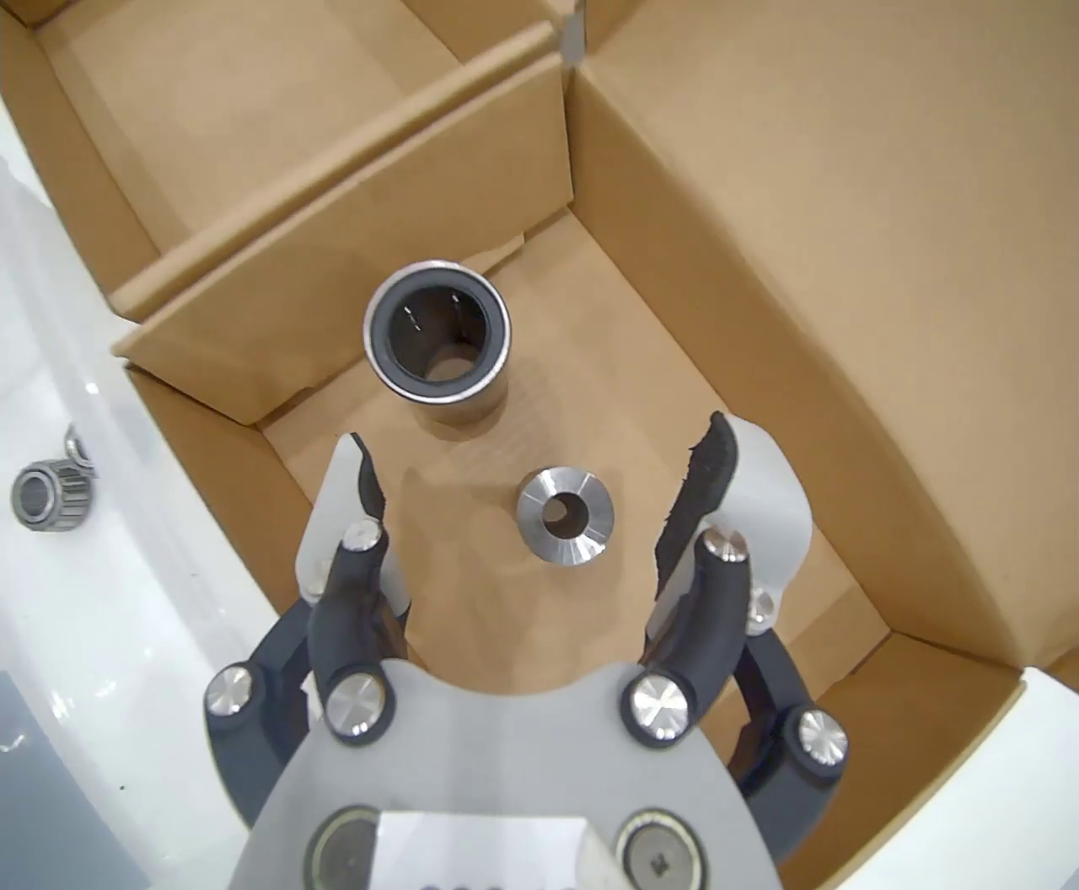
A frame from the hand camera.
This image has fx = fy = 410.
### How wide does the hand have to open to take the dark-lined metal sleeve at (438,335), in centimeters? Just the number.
5.1

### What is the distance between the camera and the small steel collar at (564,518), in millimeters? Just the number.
163

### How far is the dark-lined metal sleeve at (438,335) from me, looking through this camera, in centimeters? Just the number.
18.1

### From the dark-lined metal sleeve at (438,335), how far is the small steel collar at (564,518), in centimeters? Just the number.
9.6

